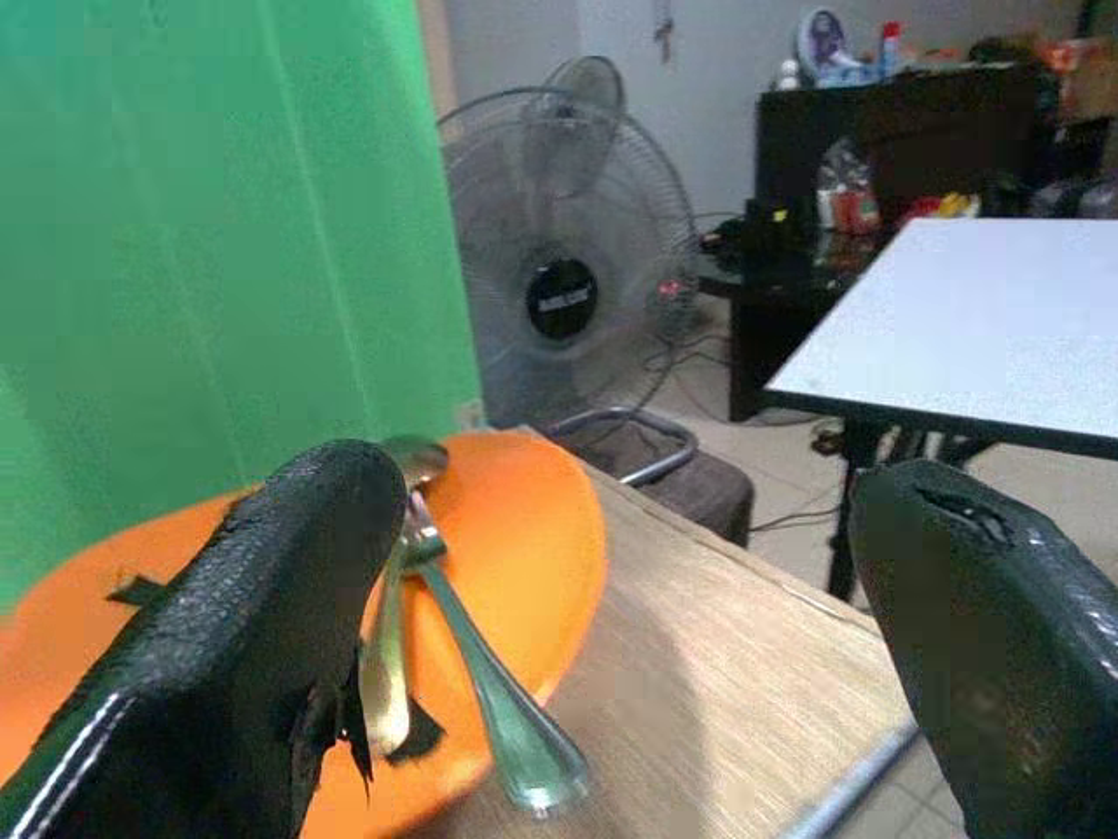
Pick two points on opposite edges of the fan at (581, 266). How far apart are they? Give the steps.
Actual span ≈ 39.6 cm
Opposite edges: (551, 88), (607, 419)
Span in the image = √((607 - 551)² + (419 - 88)²) = 336 px
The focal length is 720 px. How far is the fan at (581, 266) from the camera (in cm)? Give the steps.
Distance = focal length · actual span / span in the image = 720 · 39.6 / 336 = 84.9 cm
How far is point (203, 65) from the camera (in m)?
0.348
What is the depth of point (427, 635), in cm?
24.4
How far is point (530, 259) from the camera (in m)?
0.769
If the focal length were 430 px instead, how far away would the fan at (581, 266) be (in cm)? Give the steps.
Distance = focal length · actual span / span in the image = 430 · 39.6 / 336 = 50.7 cm
